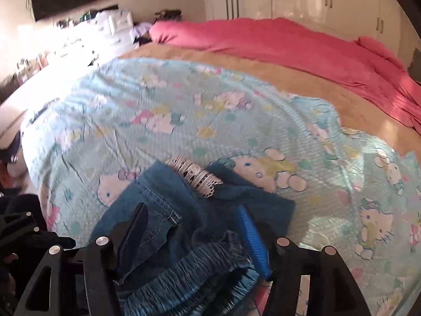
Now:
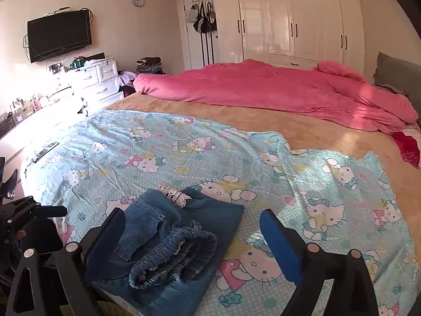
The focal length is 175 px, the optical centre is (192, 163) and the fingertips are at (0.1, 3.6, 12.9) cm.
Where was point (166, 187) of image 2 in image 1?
[185, 162]
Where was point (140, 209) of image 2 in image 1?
[142, 197]
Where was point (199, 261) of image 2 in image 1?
[229, 296]
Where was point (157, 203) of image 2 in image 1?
[168, 190]
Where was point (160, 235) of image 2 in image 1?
[170, 249]
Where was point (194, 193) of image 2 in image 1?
[224, 173]
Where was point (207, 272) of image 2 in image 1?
[237, 306]
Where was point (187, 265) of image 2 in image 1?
[211, 303]
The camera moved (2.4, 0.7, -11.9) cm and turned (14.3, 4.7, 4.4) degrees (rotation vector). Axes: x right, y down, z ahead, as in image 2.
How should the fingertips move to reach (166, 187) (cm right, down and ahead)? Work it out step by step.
Same point in image 1: (185, 162)
Lens distortion: small
Corrected for the turn = (185, 162) rotated by (-14.3, -4.7, -4.4) degrees = (172, 208)
Parallax in y = 208 - 187 = 21 px
Pixels from centre = 208 - 163 = 45 px
Depth = (focal length * move down - pixels from centre * move ahead) / parallax = (175 * 0.7 - 45 * (-11.9)) / 21 = (122.5 - (-535.5)) / 21 = 658 / 21 = 31.3 cm
Right of the camera = (x - centre x) * depth / focal length = (166 - 192) * 31.3 / 175 = -4.7 cm
Down from the camera = (y - centre y) * depth / focal length = (187 - 163) * 31.3 / 175 = 4.3 cm
From the fingertips = (right, down, depth) - fingertips = (-4.7, 4.3, 31.3) - (0.1, 3.6, 12.9) = (-4.8, 0.7, 18.4) cm
If I closed now, would that point be between the fingertips? no
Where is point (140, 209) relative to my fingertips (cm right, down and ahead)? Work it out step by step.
Same point in image 1: (142, 197)
Lens distortion: small
Corrected for the turn = (142, 197) rotated by (-14.3, -4.7, -4.4) degrees = (126, 252)
Parallax in y = 252 - 209 = 43 px
Pixels from centre = 252 - 163 = 89 px
Depth = (focal length * move down - pixels from centre * move ahead) / parallax = (175 * 0.7 - 89 * (-11.9)) / 43 = (122.5 - (-1059.1)) / 43 = 1181.6 / 43 = 27.5 cm
Right of the camera: about -8.6 cm
Down from the camera: about 7.6 cm
From the fingertips = (right, down, depth) - fingertips = (-8.6, 7.6, 27.5) - (0.1, 3.6, 12.9) = (-8.7, 4.0, 14.6) cm
If I closed now, would that point be between the fingertips? no
